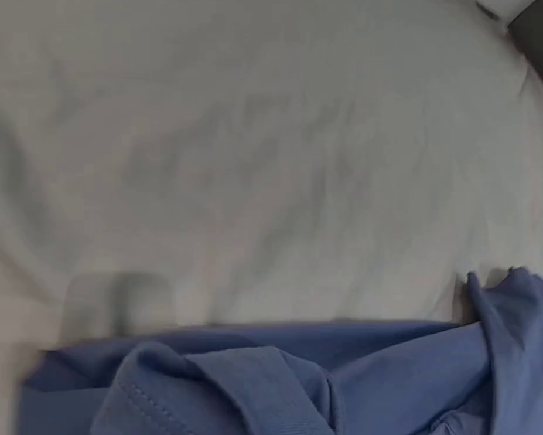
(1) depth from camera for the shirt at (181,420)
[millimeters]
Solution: 77
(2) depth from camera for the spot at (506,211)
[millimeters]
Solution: 312
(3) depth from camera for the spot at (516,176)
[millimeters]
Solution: 366
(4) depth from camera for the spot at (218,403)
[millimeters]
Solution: 82
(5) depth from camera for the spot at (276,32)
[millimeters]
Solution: 306
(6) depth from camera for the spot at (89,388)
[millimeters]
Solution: 111
